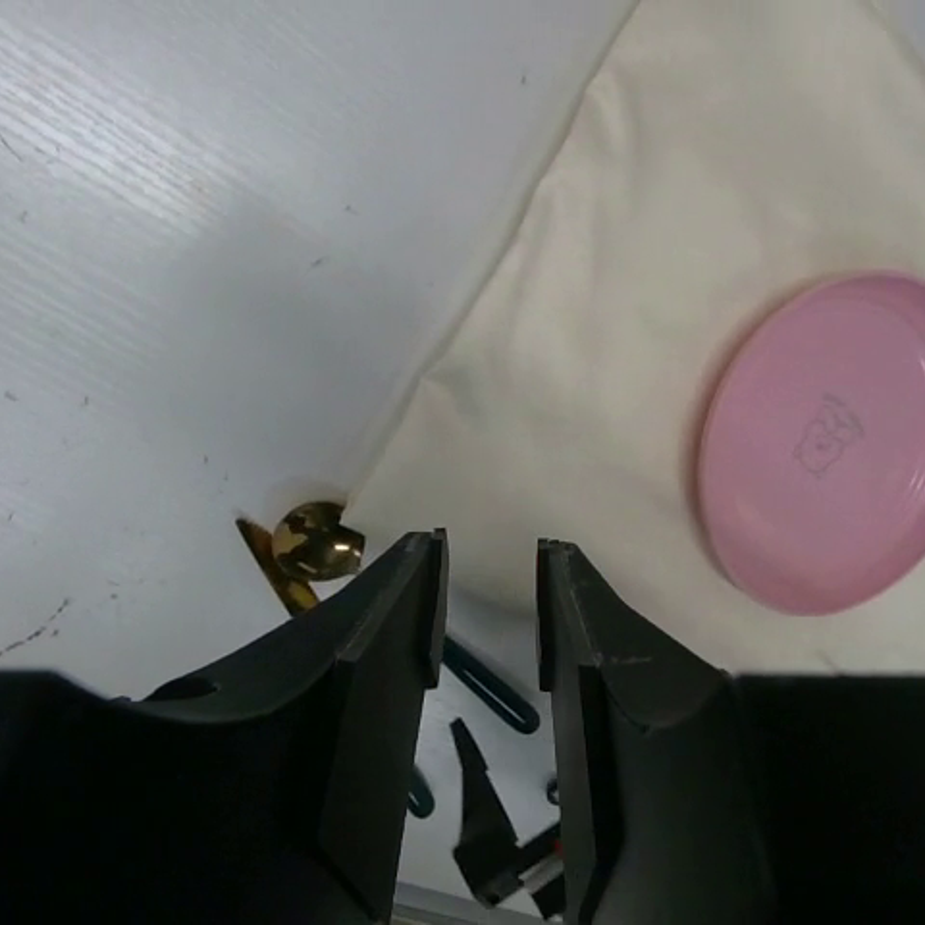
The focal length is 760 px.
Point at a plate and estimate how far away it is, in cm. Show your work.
Pixel: (848, 413)
Opposite edges: (761, 601), (920, 282)
Span in pixels = √((920 − 761)² + (601 − 282)²) = 356 px
Real span ≈ 20.1 cm
Depth = focal length × real span ÷ span in pixels = 760 × 20.1 ÷ 356 = 42.9 cm
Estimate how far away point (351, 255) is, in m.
0.33
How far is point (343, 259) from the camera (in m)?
0.32
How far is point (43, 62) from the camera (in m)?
0.27
